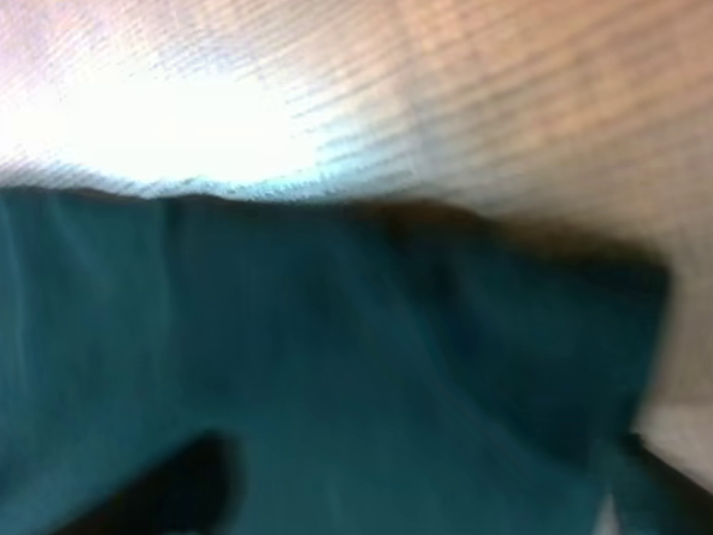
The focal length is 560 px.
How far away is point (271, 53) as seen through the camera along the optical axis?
125 millimetres

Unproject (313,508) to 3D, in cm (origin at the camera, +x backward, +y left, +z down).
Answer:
(-14.6, 1.0, 6.2)

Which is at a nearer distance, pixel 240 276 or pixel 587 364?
pixel 587 364

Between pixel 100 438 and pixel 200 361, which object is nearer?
pixel 200 361

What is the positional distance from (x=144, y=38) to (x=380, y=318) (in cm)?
9.2

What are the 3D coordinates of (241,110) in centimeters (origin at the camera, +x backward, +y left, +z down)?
(-13.3, 2.6, -3.7)

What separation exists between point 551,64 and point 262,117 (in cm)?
6.6

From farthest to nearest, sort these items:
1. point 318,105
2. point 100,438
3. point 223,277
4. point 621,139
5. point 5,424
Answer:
point 5,424, point 100,438, point 223,277, point 318,105, point 621,139

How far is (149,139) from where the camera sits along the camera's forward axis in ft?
0.492

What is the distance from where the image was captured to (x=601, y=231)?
99mm

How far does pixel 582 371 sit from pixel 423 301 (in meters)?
0.035

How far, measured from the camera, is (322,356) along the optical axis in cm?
13.3

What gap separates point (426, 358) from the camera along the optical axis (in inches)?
4.69

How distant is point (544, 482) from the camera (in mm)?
113

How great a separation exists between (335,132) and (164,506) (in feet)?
0.262

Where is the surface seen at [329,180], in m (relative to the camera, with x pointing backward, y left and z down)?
(-0.126, 0.006, -0.020)

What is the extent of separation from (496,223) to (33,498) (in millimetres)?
207

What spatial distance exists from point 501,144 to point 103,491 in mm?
177

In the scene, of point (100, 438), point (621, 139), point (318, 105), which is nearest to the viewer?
point (621, 139)

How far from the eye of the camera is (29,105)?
0.171 metres

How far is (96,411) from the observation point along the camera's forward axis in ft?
0.613

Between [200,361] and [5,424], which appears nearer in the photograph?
[200,361]

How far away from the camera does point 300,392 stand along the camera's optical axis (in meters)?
0.140
